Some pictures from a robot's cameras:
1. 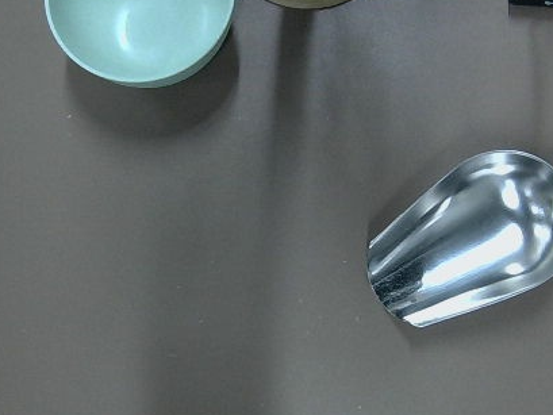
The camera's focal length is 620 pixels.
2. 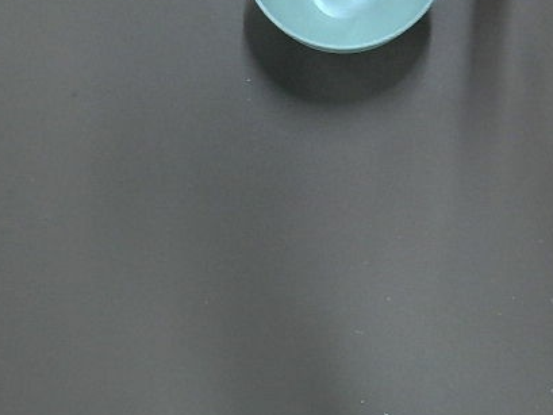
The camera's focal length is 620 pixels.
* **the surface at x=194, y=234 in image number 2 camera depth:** 462 millimetres
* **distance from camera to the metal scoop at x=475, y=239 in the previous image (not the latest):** 430 millimetres
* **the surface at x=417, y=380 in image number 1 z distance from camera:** 439 millimetres
